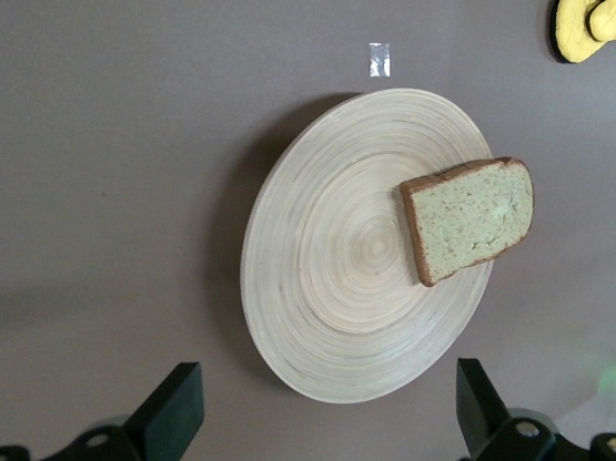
[request] Where in the image do you see the bread, and how far from the camera (in mm)?
[reply] [468, 218], 444 millimetres
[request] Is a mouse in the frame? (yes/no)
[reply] no
[request] Where in the image do you see a plate, and how far from the camera (in mm)?
[reply] [333, 268], 402 millimetres
